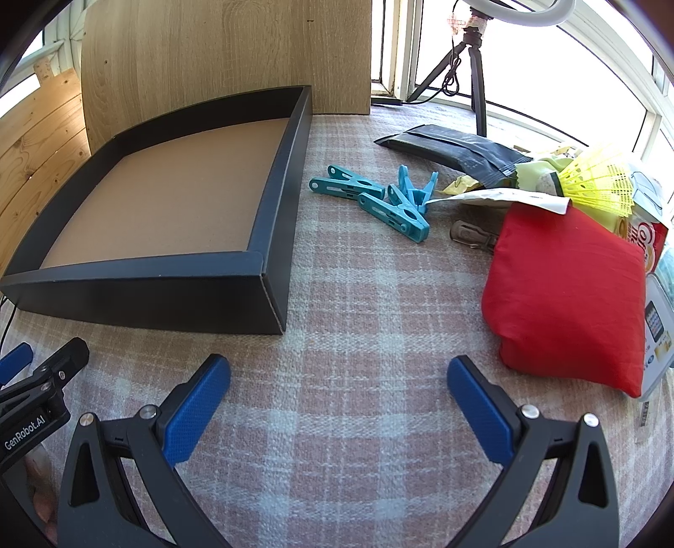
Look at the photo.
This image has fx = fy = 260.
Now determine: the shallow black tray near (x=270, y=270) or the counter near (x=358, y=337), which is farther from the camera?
The counter.
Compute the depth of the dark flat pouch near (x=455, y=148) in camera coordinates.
Approx. 18.7 cm.
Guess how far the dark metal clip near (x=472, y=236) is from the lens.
Approx. 15.7 cm.
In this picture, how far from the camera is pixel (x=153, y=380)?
Approx. 10.4 cm.
